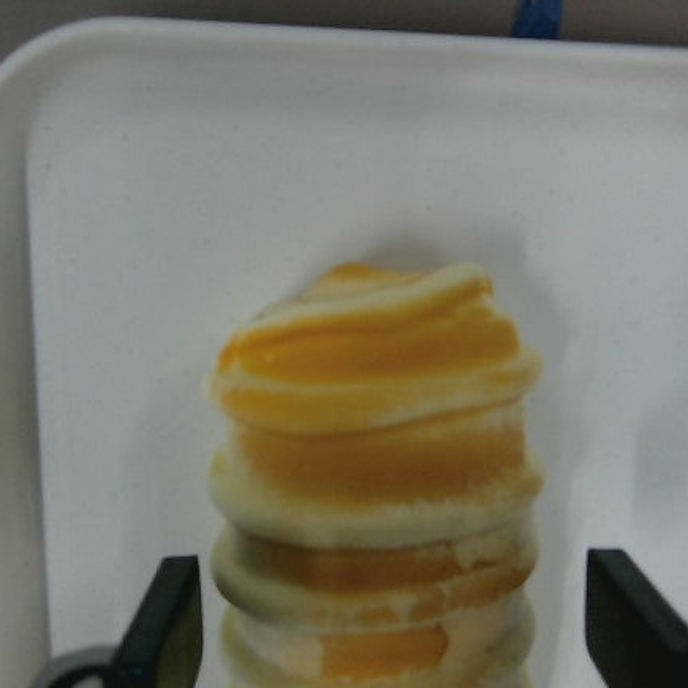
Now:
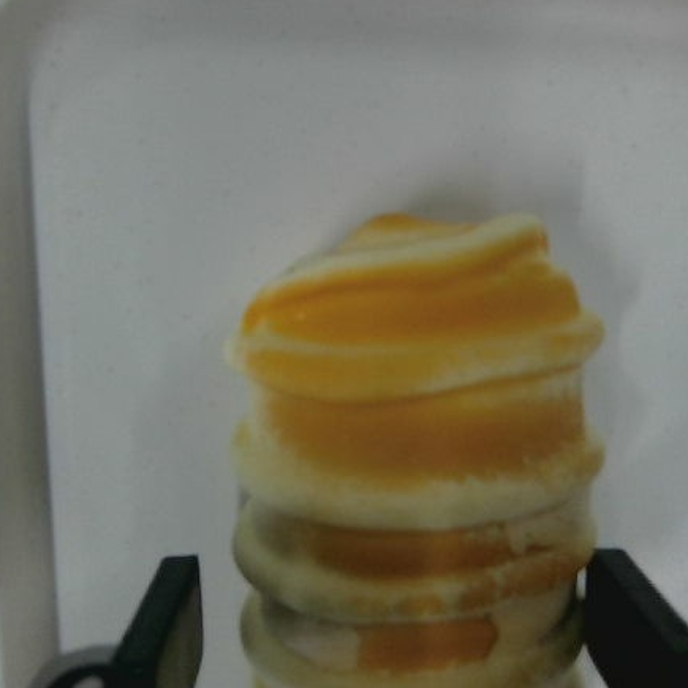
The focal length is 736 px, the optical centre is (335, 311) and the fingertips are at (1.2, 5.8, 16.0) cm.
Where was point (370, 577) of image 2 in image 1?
[332, 592]
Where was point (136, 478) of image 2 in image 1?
[123, 501]
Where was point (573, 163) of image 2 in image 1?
[517, 214]
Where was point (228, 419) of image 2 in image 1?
[206, 448]
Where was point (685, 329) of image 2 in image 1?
[621, 362]
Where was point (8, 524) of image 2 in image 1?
[5, 547]
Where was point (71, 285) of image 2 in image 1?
[64, 326]
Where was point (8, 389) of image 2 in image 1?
[6, 422]
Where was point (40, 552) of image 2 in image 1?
[34, 572]
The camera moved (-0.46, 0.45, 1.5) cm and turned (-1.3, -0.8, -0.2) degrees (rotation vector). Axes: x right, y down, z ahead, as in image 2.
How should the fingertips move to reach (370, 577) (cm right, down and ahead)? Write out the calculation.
Match in image 1: (332, 592)
Lens distortion: small
Corrected for the turn = (332, 592) rotated by (1.3, 0.8, 0.2) degrees = (341, 573)
Parallax in x = 341 − 370 = -29 px
Pixels from centre = 341 − 335 = 6 px
Depth = (focal length × move right − pixels from centre × move ahead) ÷ parallax = (736 × (-0.46) − 6 × 1.5) ÷ (-29) = (-338.56 − 9) ÷ (-29) = -347.56 ÷ (-29) = 12.0 cm
Right of the camera = (x − centre x) × depth ÷ focal length = (370 − 335) × 12.0 ÷ 736 = 0.6 cm
Down from the camera = (y − centre y) × depth ÷ focal length = (577 − 311) × 12.0 ÷ 736 = 4.3 cm
From the fingertips = (right, down, depth) − fingertips = (0.6, 4.3, 12.0) − (1.2, 5.8, 16.0) = (-0.6, -1.5, -4.0) cm
Between the fingers? no
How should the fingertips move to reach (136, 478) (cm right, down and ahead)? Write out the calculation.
Match in image 1: (123, 501)
Lens distortion: small
Corrected for the turn = (123, 501) rotated by (1.3, 0.8, 0.2) degrees = (135, 482)
Parallax in y = 482 − 478 = 4 px, too small to triangulate
Estimated depth ≈ 15.7 cm
Right of the camera = (x − centre x) × depth ÷ focal length = (136 − 335) × 15.7 ÷ 736 = -4.2 cm
Down from the camera = (y − centre y) × depth ÷ focal length = (478 − 311) × 15.7 ÷ 736 = 3.6 cm
From the fingertips = (right, down, depth) − fingertips = (-4.2, 3.6, 15.7) − (1.2, 5.8, 16.0) = (-5.4, -2.2, -0.3) cm
Between the fingers? no
